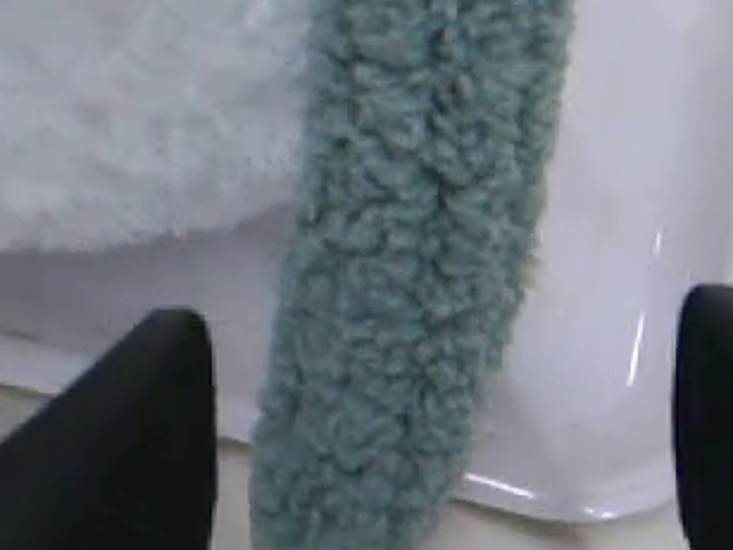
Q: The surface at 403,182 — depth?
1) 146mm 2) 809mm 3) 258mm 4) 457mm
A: 1
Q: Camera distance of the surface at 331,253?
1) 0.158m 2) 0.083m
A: 1
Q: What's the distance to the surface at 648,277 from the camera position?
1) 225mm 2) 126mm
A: 1
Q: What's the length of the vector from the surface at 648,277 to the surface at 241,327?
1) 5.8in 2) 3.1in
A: 2
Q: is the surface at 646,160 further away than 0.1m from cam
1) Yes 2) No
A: 1
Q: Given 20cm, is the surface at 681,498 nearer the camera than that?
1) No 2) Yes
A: 2
